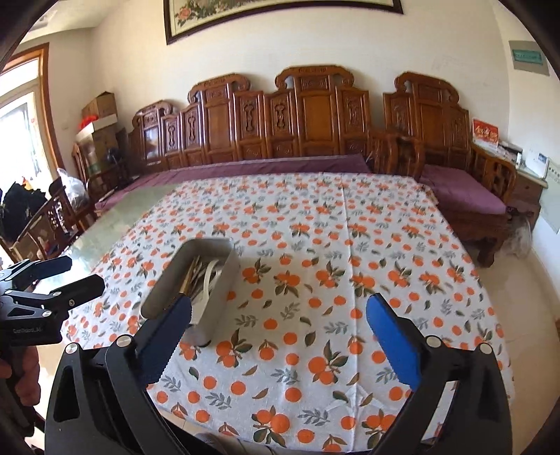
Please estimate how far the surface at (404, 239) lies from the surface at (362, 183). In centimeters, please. 31.8 centimeters
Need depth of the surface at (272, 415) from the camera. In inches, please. 7.9 inches
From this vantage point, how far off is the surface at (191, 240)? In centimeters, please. 43.4 centimeters
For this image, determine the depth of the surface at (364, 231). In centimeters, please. 47.6 centimeters
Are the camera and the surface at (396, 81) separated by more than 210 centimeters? No
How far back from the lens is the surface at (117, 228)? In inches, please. 25.6 inches
